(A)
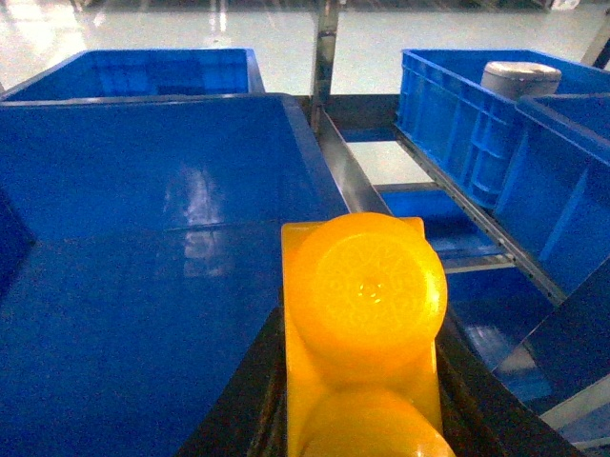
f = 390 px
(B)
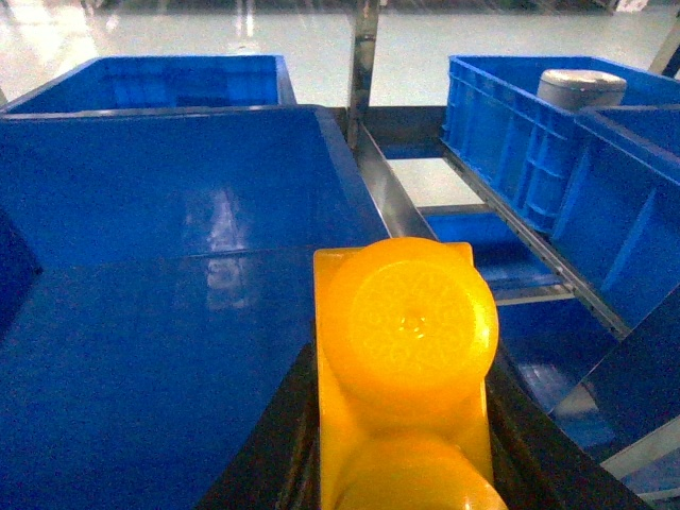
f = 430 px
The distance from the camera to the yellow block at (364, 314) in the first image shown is 6.6cm.
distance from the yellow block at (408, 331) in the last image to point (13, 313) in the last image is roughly 49.3cm
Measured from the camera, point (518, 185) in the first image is 51.3cm away.
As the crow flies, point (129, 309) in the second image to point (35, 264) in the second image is 13.2cm.
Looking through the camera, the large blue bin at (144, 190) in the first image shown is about 46.1cm away.
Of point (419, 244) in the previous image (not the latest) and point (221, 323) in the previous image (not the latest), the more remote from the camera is point (221, 323) in the previous image (not the latest).
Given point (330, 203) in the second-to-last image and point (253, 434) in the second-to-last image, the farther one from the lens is point (330, 203) in the second-to-last image.
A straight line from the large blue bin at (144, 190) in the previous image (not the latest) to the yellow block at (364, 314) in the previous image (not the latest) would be 45.3cm long.
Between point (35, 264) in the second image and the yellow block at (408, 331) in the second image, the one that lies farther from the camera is point (35, 264) in the second image.
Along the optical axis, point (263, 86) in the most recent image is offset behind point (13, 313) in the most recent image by 38.3cm.
